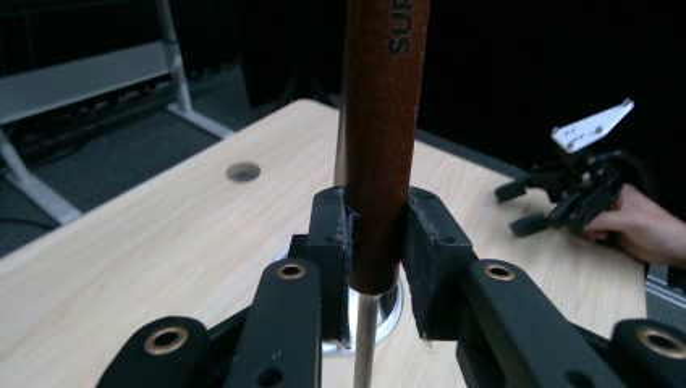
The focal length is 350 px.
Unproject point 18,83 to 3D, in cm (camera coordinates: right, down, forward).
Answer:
(-118.8, -40.7, 127.8)

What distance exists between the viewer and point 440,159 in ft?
1.930

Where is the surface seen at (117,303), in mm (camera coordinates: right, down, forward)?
(-221, 106, 340)

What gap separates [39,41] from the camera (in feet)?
4.203

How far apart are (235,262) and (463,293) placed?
0.352 meters

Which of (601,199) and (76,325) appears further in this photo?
(601,199)

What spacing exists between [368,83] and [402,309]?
12.82 inches

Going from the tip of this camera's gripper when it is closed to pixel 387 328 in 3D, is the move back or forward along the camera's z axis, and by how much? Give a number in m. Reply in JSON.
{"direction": "forward", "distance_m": 0.233}

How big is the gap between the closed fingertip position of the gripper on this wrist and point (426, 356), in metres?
0.271

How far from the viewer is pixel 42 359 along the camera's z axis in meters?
0.297

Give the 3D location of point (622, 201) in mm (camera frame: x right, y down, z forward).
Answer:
(321, 8, 401)

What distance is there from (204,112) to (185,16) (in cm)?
60.5

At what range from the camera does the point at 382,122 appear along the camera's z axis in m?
0.083

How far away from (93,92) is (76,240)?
1420 millimetres

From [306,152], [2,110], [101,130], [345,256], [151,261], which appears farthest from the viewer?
[101,130]

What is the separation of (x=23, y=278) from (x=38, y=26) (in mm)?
1384

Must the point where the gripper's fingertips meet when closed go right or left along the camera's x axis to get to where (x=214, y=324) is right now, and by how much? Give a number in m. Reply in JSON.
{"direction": "left", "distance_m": 0.133}

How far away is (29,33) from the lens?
4.107 ft

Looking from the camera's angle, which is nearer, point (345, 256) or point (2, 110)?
point (345, 256)

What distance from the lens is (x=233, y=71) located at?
7.441 feet

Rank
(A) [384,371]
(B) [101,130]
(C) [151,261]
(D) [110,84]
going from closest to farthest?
1. (A) [384,371]
2. (C) [151,261]
3. (D) [110,84]
4. (B) [101,130]

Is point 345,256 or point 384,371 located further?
point 384,371

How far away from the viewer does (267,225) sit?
1.428 ft

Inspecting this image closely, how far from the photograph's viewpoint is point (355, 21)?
7.7cm

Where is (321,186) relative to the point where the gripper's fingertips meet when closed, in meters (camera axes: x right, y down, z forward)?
(-0.041, -0.018, 0.386)

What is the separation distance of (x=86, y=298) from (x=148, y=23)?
1654 millimetres

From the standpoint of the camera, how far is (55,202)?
4.085 feet
